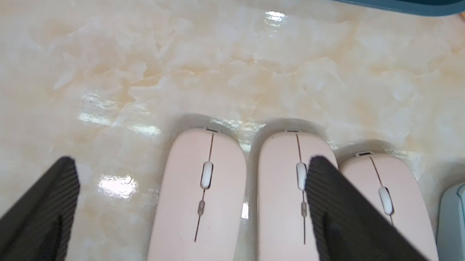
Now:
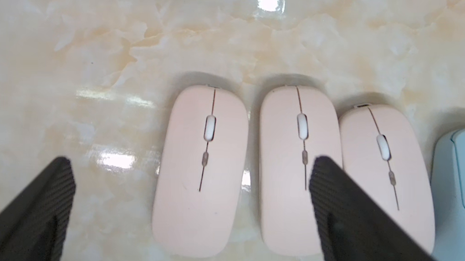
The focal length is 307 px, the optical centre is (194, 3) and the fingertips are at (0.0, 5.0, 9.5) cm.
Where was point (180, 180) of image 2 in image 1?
[176, 228]
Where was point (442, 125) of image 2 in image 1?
[448, 176]
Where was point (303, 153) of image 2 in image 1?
[301, 204]
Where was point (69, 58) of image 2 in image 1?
[68, 97]
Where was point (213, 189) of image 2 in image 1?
[209, 239]
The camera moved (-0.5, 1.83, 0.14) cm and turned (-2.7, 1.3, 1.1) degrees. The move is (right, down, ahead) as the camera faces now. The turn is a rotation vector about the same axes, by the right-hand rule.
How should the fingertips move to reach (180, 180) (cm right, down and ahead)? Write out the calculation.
Match in image 1: (176, 228)
Lens distortion: small
With the camera's turn undone = (176, 228) rotated by (2.7, -1.3, -1.1) degrees = (174, 207)
Parallax in y = 207 − 180 = 27 px
Pixels from centre = 207 − 3 = 204 px
Depth = (focal length × move down − pixels from centre × move ahead) ÷ parallax = (307 × 1.83 − 204 × 0.14) ÷ 27 = (561.81 − 28.56) ÷ 27 = 533.25 ÷ 27 = 19.8 cm
Right of the camera ≈ -0.9 cm
Down from the camera ≈ 10.8 cm
Offset = (right, down, depth) − fingertips = (-0.9, 10.8, 19.8) − (0.0, 5.0, 9.5) = (-0.9, 5.8, 10.3) cm
Between the fingers? no
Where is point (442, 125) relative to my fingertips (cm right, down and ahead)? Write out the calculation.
Match in image 1: (448, 176)
Lens distortion: small, but non-square pixels can throw off triangulation
Estimated depth ≈ 23.6 cm
Right of the camera ≈ 19.1 cm
Down from the camera ≈ 8.8 cm
Offset = (right, down, depth) − fingertips = (19.1, 8.8, 23.6) − (0.0, 5.0, 9.5) = (19.1, 3.8, 14.1) cm
Between the fingers? no
